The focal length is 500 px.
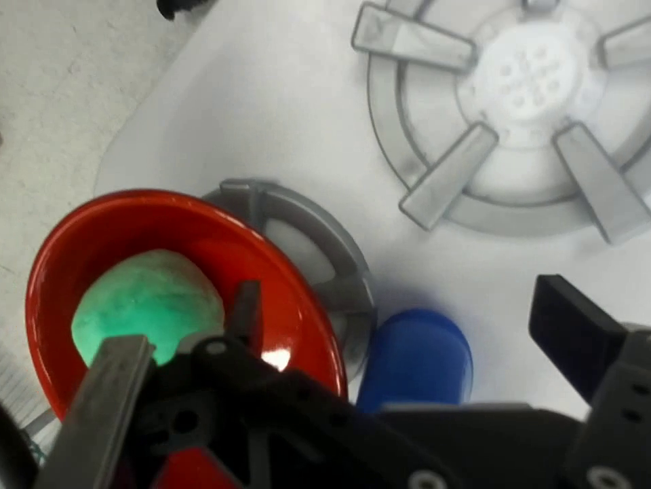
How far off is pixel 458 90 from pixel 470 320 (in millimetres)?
109

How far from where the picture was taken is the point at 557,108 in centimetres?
19.5

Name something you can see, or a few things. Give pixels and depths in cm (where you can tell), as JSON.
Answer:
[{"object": "red bowl", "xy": [310, 325]}, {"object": "grey burner ring", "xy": [344, 295]}, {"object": "blue bottle", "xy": [416, 357], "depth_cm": 21.5}]

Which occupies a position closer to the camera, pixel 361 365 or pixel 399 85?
pixel 399 85

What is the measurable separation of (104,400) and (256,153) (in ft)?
0.57

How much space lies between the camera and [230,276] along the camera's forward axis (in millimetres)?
260

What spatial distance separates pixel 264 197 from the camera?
24.7 cm

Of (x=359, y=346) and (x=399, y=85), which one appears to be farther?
(x=359, y=346)

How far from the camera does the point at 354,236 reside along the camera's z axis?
0.25m

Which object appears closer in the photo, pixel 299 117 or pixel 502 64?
pixel 502 64

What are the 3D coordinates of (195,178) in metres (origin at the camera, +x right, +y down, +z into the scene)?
(-0.070, -0.035, 0.266)

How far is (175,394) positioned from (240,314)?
0.092 ft

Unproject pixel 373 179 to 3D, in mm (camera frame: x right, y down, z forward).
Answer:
(22, -31, 236)

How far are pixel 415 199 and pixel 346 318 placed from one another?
3.06 inches

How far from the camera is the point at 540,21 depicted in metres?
0.19

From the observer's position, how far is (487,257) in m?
0.23

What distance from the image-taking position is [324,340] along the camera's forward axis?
0.651 ft

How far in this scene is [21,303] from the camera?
972 millimetres
